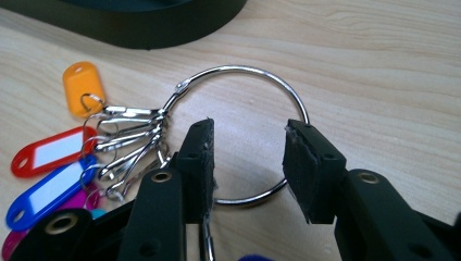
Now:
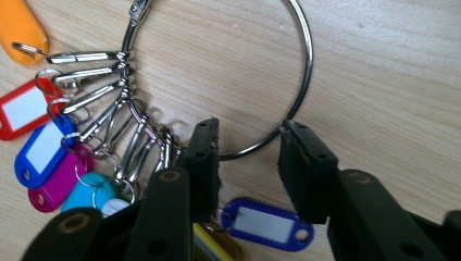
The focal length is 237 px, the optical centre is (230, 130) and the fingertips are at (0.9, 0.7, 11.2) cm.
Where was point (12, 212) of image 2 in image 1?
out of view
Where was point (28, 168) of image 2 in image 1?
[26, 207]
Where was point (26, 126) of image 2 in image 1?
[49, 164]
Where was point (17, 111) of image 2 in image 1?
[48, 152]
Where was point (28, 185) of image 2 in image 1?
[15, 226]
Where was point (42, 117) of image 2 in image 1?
[71, 156]
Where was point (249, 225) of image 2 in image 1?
out of view
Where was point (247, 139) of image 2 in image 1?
[257, 188]
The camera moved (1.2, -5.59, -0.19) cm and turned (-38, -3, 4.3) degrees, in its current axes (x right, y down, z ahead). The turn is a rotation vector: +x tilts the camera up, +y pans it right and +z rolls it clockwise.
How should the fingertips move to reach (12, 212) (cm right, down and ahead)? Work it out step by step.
Match in image 1: out of view, so can't triangulate
Depth by eye ≈ 13.5 cm
Right of the camera = (x − centre x) × depth ÷ focal length = (12 − 230) × 13.5 ÷ 237 = -12.4 cm
Down from the camera = (y − centre y) × depth ÷ focal length = (212 − 130) × 13.5 ÷ 237 = 4.7 cm
Offset = (right, down, depth) − fingertips = (-12.4, 4.7, 13.5) − (0.9, 0.7, 11.2) = (-13.3, 4.0, 2.3) cm
Would the fingertips close on that exact spot? no
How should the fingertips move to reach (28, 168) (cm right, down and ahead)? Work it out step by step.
Match in image 1: (26, 207)
Lens distortion: small
Without the rotation = (26, 207) rotated by (38, 3, -4.3) degrees = (48, 59)
Disparity in y = 59 − 168 = -109 px
Pixels from centre = 59 − 130 = -71 px
Depth = (focal length × move down − pixels from centre × move ahead) ÷ disparity = (237 × (-5.59) − (-71) × (-0.19)) ÷ (-109) = (-1324.83 − 13.49) ÷ (-109) = -1338.32 ÷ (-109) = 12.3 cm
Right of the camera = (x − centre x) × depth ÷ focal length = (28 − 230) × 12.3 ÷ 237 = -10.5 cm
Down from the camera = (y − centre y) × depth ÷ focal length = (168 − 130) × 12.3 ÷ 237 = 2.0 cm
Offset = (right, down, depth) − fingertips = (-10.5, 2.0, 12.3) − (0.9, 0.7, 11.2) = (-11.4, 1.3, 1.1) cm
Would the fingertips close on that exact spot? no
